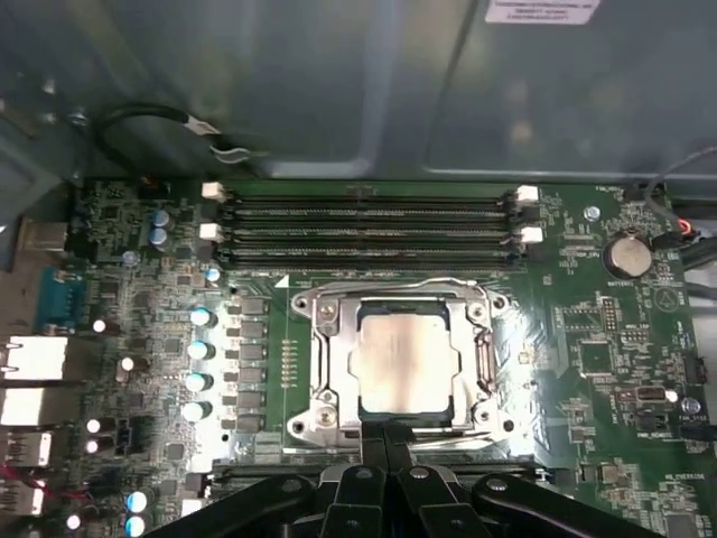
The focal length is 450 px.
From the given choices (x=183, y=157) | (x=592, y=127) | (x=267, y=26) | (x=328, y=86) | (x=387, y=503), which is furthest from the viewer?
(x=183, y=157)

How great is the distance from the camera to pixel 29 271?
7.38 inches

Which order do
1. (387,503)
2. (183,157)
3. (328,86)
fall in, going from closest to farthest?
(387,503)
(328,86)
(183,157)

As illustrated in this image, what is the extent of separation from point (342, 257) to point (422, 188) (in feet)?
0.18

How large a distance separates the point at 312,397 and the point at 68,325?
0.12 metres

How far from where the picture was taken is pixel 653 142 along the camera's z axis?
0.19 metres

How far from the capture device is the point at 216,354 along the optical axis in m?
0.20

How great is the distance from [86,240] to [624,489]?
0.27 m

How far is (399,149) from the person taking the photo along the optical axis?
7.89 inches

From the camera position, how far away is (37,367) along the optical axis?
0.561ft

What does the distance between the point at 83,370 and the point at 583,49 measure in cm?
22.3

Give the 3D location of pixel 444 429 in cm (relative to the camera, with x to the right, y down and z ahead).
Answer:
(3.9, 6.8, 19.5)

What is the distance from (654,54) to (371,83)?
0.09m

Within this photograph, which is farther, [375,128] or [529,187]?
[529,187]

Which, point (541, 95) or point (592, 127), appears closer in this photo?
point (541, 95)

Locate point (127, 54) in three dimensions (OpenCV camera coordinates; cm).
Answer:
(-7.5, -7.2, 14.3)

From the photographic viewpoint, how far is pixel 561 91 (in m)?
0.16

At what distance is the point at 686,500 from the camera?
19.6 cm

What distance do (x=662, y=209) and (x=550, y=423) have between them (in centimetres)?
11.5

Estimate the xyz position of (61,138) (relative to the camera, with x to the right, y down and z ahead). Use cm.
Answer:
(-11.2, -5.2, 16.7)

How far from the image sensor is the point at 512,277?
216 mm

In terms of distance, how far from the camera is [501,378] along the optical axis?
8.06 inches

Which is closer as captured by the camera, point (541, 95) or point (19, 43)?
point (19, 43)
